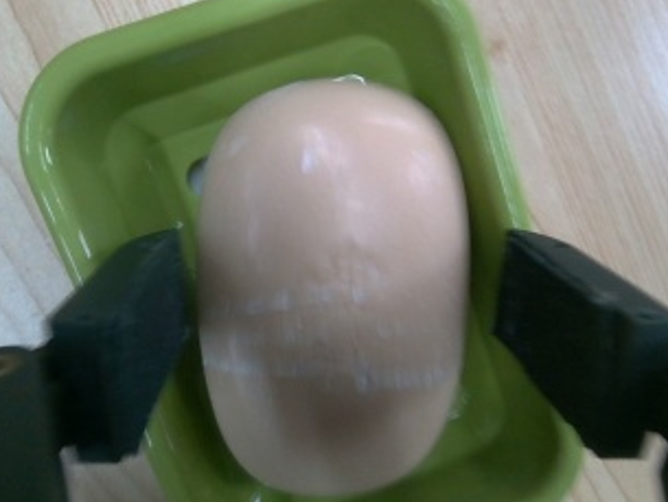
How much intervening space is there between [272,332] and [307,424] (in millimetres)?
18

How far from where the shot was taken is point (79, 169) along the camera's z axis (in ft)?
0.315

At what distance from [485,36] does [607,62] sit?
37 millimetres

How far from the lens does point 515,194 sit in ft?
0.299

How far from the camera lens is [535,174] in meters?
0.138

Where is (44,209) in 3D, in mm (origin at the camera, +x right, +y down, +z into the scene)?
(-56, -8, 89)

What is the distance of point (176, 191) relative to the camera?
0.120 meters

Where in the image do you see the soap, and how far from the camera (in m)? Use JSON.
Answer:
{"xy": [334, 281], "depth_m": 0.077}

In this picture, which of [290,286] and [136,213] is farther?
[136,213]

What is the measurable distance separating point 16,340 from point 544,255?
0.424ft

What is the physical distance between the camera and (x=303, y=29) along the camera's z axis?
10.0cm

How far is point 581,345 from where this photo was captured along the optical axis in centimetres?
7.3

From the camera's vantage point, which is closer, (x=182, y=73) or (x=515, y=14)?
(x=182, y=73)

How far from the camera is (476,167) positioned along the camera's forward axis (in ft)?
0.313

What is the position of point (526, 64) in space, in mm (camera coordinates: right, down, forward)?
(54, -52, 134)

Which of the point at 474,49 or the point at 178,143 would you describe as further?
the point at 178,143

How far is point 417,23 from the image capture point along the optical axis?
100mm

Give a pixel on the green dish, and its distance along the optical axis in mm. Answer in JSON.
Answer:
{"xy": [73, 106], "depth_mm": 90}
